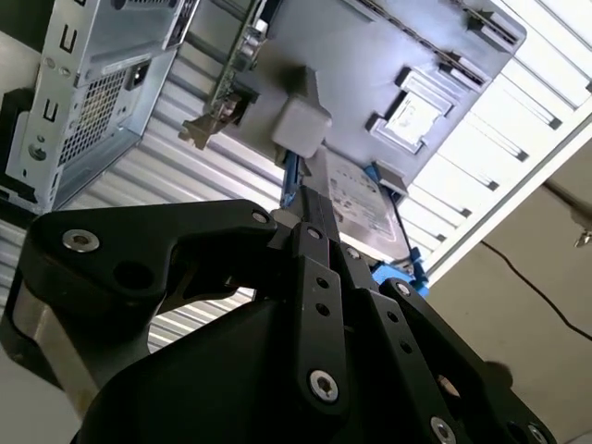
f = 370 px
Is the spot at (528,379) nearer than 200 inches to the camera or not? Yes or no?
yes
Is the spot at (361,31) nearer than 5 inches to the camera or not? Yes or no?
no
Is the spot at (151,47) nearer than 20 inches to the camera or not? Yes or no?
yes
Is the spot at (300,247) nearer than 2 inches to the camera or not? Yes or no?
no
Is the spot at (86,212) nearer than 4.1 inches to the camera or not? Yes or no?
yes
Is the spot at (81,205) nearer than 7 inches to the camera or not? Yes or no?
no
